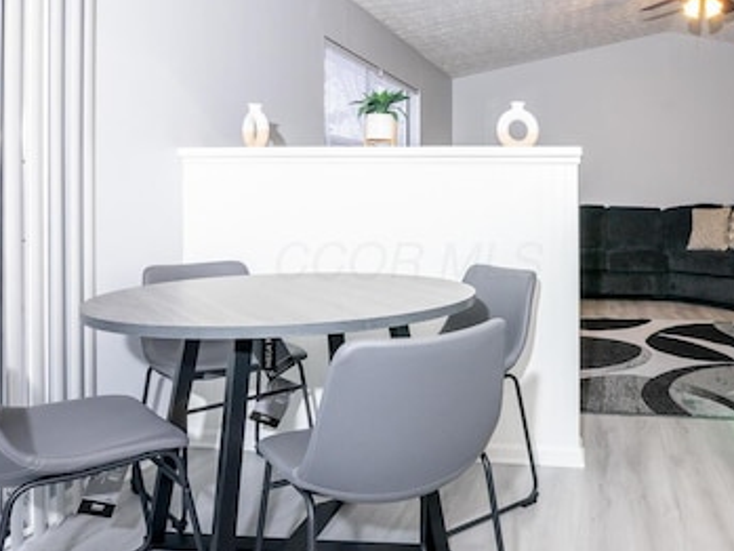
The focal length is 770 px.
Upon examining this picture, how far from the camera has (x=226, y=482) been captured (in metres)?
1.68

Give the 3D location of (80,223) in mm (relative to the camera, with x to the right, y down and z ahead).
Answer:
(-923, -168, 2535)

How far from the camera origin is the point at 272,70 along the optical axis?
404cm

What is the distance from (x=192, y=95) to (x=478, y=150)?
1.23 meters

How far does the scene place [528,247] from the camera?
2835 millimetres

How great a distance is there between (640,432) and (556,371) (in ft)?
2.09

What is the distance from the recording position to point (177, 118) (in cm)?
310

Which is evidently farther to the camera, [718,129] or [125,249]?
[718,129]

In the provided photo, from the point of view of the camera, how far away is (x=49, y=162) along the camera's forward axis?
2.37m

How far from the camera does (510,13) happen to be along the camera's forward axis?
6.34m

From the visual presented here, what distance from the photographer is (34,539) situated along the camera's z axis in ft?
7.74

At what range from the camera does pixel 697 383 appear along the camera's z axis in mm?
3944

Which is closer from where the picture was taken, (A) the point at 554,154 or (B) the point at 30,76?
(B) the point at 30,76

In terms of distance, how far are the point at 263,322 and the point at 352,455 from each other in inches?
13.3

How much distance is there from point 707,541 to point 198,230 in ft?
7.04

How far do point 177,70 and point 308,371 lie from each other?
132 centimetres

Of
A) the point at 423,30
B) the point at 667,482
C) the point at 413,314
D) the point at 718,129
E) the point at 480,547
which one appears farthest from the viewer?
the point at 718,129

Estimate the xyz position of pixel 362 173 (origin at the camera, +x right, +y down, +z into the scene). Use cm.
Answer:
(-1, -40, 297)

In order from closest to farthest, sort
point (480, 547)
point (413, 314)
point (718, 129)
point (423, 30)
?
point (413, 314)
point (480, 547)
point (423, 30)
point (718, 129)

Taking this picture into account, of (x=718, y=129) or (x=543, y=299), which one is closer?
(x=543, y=299)

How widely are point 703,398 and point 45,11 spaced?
3.23 meters

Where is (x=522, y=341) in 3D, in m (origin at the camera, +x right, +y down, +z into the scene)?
(0.47, 0.20, 2.30)

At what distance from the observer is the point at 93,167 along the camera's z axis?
8.47ft
